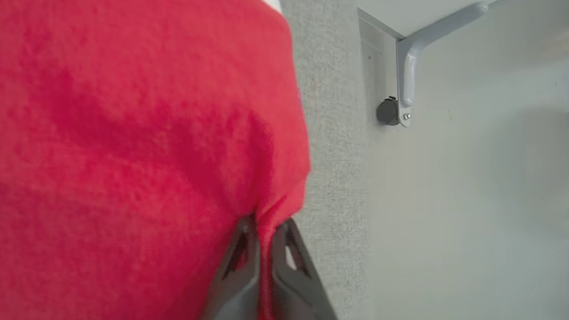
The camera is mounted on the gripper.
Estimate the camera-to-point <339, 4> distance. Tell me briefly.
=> It's 236 mm away.
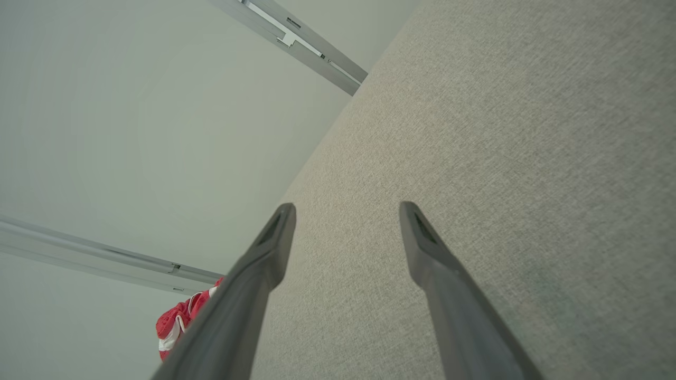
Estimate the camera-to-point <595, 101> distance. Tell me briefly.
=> It's 126 mm away.
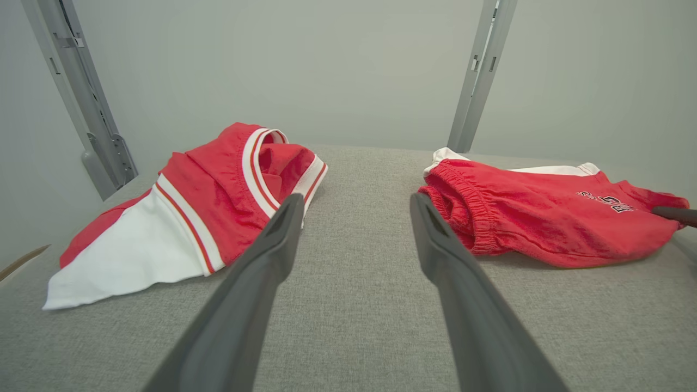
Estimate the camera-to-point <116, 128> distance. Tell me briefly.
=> It's 741 mm away.
